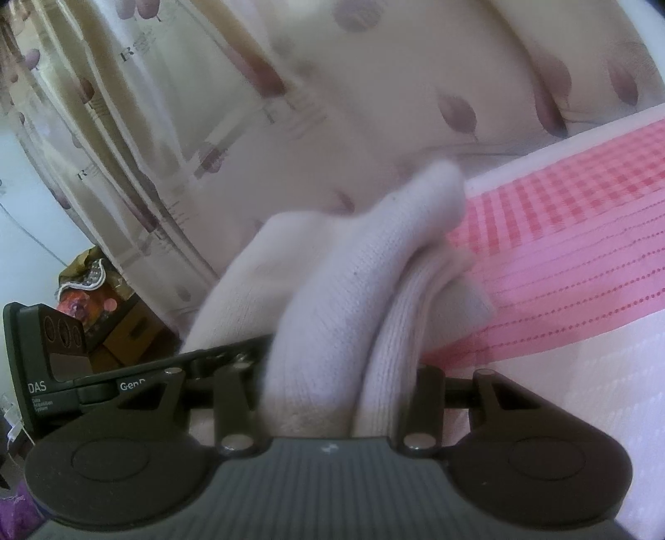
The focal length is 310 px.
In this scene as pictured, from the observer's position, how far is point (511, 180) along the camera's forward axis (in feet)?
1.213

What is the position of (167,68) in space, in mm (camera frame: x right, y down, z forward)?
(-381, -480, 501)

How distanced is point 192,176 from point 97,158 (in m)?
0.384

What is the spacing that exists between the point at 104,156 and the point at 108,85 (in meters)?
0.230

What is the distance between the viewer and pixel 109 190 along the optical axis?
83.3 centimetres

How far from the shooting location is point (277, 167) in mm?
589

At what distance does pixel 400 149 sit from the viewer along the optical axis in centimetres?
48.4

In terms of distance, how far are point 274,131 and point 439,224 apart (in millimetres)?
523

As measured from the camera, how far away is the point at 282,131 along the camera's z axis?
53.1 cm

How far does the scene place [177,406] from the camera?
6.8 centimetres

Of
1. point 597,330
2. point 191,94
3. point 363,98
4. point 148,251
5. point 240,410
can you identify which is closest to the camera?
point 240,410

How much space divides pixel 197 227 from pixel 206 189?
9.9cm

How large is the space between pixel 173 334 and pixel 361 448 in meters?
1.136

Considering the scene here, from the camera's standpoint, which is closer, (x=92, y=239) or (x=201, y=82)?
(x=201, y=82)

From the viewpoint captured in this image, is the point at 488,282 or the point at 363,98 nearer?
the point at 488,282

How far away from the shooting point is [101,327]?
0.851m

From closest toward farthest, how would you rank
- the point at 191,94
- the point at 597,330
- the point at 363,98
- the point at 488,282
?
the point at 597,330
the point at 488,282
the point at 363,98
the point at 191,94

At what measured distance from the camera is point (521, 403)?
69 millimetres

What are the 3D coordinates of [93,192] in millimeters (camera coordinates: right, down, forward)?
(-919, -334, 870)

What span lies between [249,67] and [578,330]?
0.548 metres

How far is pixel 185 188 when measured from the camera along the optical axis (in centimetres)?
66.6

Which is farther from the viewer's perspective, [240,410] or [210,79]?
[210,79]

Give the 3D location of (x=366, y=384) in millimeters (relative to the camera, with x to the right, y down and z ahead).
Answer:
(10, 32, 91)
